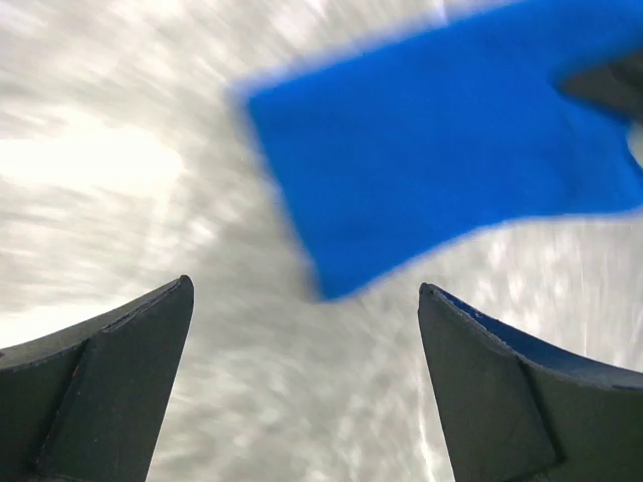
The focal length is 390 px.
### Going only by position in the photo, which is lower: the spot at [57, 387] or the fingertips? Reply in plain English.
The spot at [57, 387] is lower in the photo.

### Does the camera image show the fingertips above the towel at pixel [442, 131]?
No.

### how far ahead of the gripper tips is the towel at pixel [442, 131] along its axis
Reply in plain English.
192 mm more.

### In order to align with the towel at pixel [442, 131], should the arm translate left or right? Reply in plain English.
Right.

